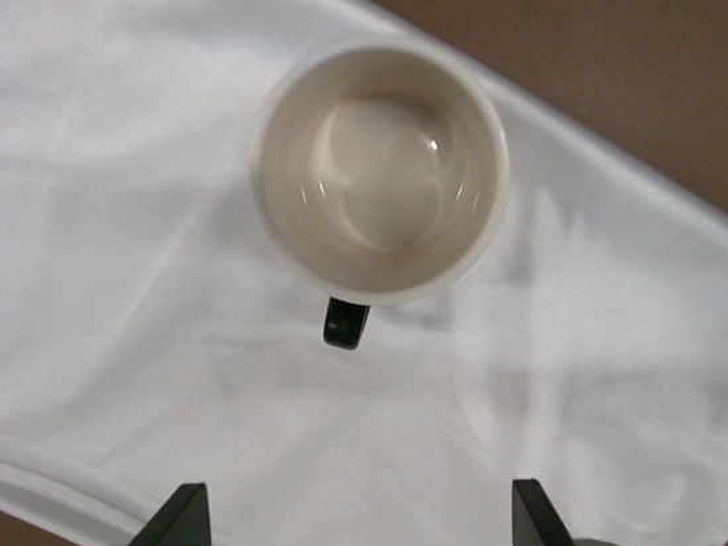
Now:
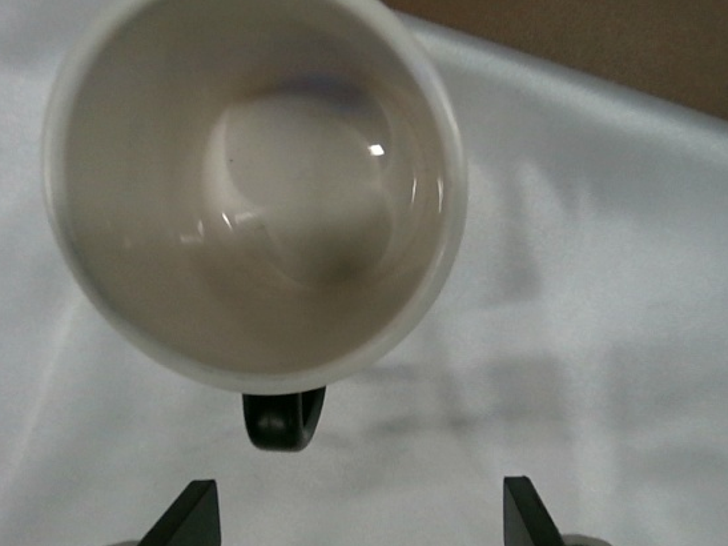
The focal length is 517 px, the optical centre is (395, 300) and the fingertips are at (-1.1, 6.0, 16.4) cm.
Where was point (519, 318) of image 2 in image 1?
[513, 298]
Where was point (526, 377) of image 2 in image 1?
[507, 342]
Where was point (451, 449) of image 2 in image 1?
[442, 384]
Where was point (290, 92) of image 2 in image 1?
[388, 100]
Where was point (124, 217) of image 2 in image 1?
[272, 170]
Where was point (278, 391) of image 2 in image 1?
[357, 303]
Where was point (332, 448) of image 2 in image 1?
[353, 364]
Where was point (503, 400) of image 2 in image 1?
[487, 355]
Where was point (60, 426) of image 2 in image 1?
[158, 306]
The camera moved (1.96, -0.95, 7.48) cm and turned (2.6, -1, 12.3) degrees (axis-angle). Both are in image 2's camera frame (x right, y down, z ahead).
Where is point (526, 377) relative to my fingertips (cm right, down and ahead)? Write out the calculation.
In image 1: (507, 342)
Lens distortion: small
With the camera's turn undone = (507, 342) rotated by (-2.6, 1, -12.3) degrees = (526, 340)
Parallax in y = 340 - 377 = -37 px
Pixels from centre = 340 - 300 = 40 px
Depth = (focal length × move down - pixels from centre × move ahead) / parallax = (517 × (-0.95) - 40 × 7.48) / (-37) = (-491.15 - 299.2) / (-37) = -790.35 / (-37) = 21.4 cm
Right of the camera = (x - centre x) × depth / focal length = (526 - 395) × 21.4 / 517 = 5.4 cm
Down from the camera = (y - centre y) × depth / focal length = (377 - 300) × 21.4 / 517 = 3.2 cm
From the fingertips = (right, down, depth) - fingertips = (5.4, 3.2, 21.4) - (-1.1, 6.0, 16.4) = (6.5, -2.8, 5.0) cm
Would closing now pinch that exact spot? no
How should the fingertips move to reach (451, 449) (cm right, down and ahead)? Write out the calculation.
In image 1: (442, 384)
Lens distortion: small
With the camera's turn undone = (442, 384) rotated by (-2.6, 1, -12.3) degrees = (471, 395)
Parallax in y = 395 - 449 = -54 px
Pixels from centre = 395 - 300 = 95 px
Depth = (focal length × move down - pixels from centre × move ahead) / parallax = (517 × (-0.95) - 95 × 7.48) / (-54) = (-491.15 - 710.6) / (-54) = -1201.75 / (-54) = 22.3 cm
Right of the camera = (x - centre x) × depth / focal length = (451 - 395) × 22.3 / 517 = 2.4 cm
Down from the camera = (y - centre y) × depth / focal length = (449 - 300) × 22.3 / 517 = 6.4 cm
From the fingertips = (right, down, depth) - fingertips = (2.4, 6.4, 22.3) - (-1.1, 6.0, 16.4) = (3.5, 0.4, 5.9) cm
Would closing now pinch that exact spot? no
